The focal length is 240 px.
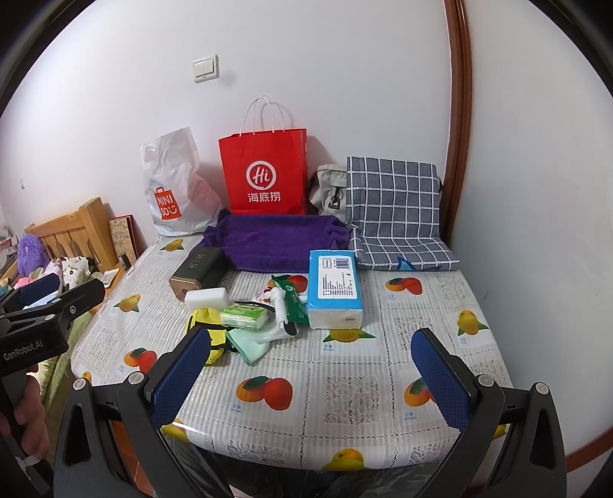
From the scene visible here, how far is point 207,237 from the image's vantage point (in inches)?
22.27

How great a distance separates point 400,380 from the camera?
1.001 ft

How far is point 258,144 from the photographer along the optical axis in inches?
22.09

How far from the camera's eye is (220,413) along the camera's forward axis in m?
0.268

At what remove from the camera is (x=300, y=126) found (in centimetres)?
63.7

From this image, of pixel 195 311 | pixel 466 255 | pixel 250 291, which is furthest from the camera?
pixel 466 255

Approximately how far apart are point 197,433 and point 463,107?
998 millimetres

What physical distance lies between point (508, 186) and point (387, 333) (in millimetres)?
480

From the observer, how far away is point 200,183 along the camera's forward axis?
0.601 metres

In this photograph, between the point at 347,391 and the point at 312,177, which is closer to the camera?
the point at 347,391

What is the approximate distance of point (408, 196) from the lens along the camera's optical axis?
22.84 inches

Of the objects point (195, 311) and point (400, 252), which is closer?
point (195, 311)

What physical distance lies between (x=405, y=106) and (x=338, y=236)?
1.556ft

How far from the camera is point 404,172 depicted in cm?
56.8

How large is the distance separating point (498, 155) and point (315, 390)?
69.0cm

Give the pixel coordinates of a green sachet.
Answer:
[292, 300]

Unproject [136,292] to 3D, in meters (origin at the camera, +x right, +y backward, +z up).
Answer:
(-0.433, -0.465, -0.079)

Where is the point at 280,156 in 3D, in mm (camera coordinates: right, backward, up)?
(-82, -579, 275)
